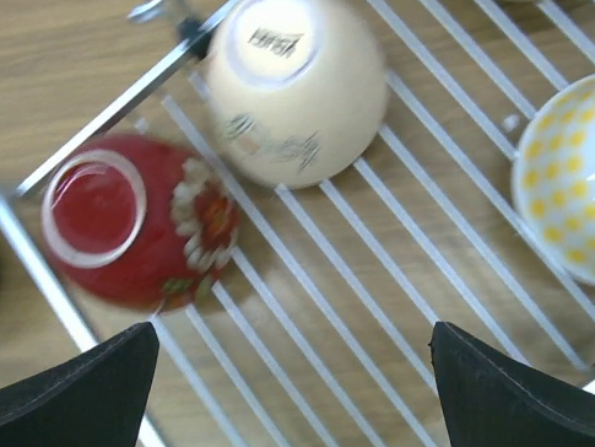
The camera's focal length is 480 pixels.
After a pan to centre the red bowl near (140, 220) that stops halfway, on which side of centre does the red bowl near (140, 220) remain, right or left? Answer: Left
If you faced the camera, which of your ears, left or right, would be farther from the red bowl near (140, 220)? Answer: Left
